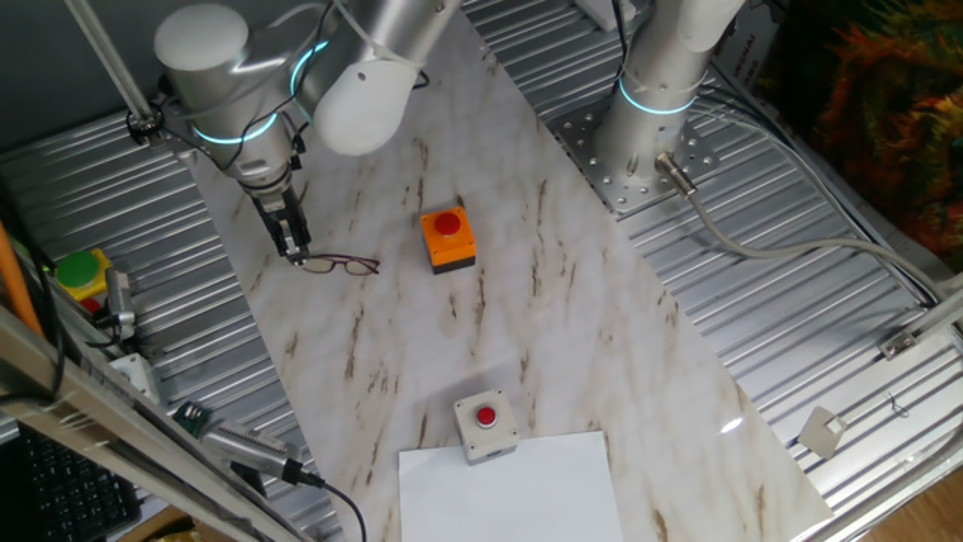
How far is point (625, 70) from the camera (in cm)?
107.5
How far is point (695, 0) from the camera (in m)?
0.88
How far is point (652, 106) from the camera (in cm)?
107.6
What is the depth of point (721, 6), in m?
0.91
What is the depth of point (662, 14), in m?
0.94
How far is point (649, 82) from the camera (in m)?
1.04
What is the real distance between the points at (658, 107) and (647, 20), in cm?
14.2
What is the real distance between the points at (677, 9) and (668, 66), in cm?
10.7
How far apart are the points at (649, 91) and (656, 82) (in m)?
0.02
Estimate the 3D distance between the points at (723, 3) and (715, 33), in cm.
6.3
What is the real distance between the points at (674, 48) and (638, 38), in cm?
6.5
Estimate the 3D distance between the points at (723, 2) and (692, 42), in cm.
6.9
